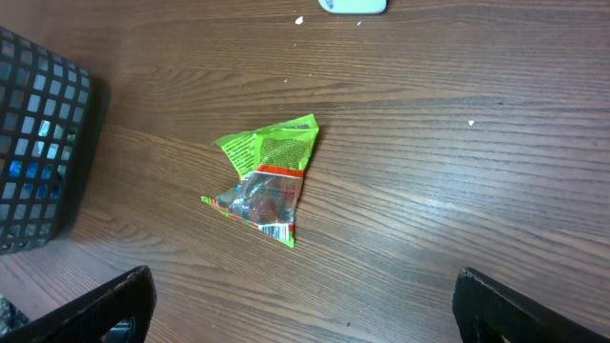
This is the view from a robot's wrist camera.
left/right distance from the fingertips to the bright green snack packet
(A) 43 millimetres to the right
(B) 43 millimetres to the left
(B)
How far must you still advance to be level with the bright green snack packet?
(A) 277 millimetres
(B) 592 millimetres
(A)
